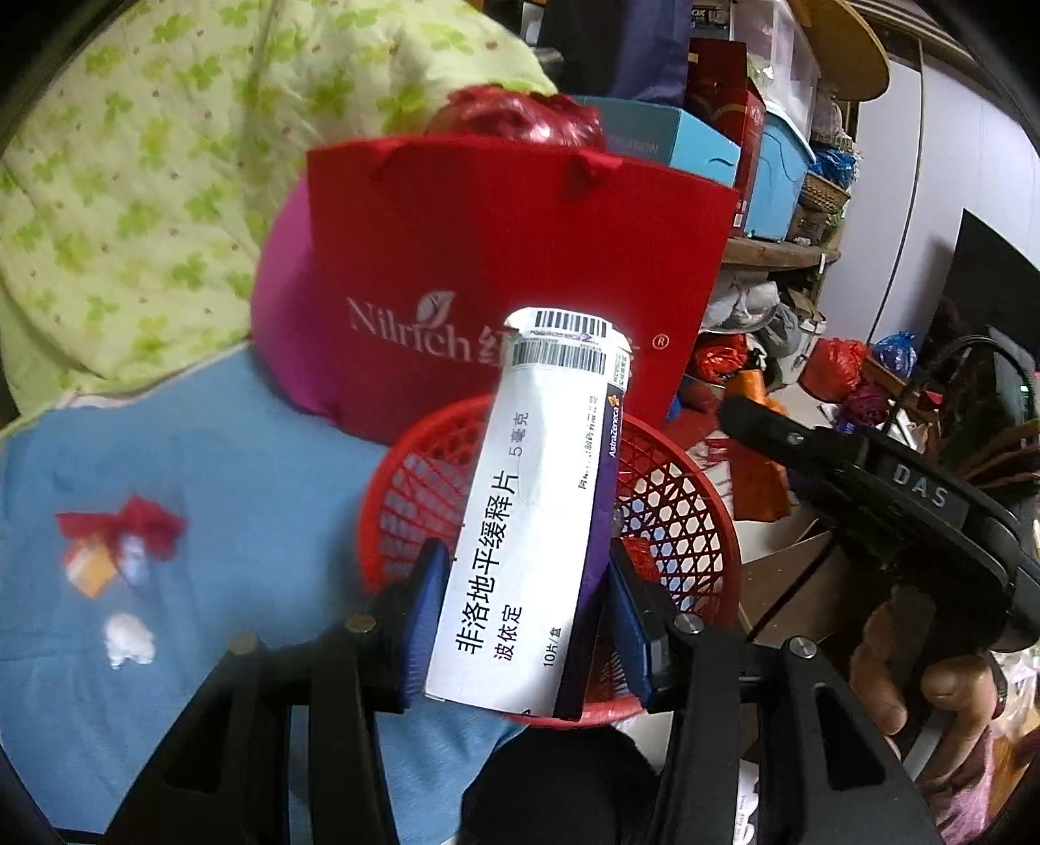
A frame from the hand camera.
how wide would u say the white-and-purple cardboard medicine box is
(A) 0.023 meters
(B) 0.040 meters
B

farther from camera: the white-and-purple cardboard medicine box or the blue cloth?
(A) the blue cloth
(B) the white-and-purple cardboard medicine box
A

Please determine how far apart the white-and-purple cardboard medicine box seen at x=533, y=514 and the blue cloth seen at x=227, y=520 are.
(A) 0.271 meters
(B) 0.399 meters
B

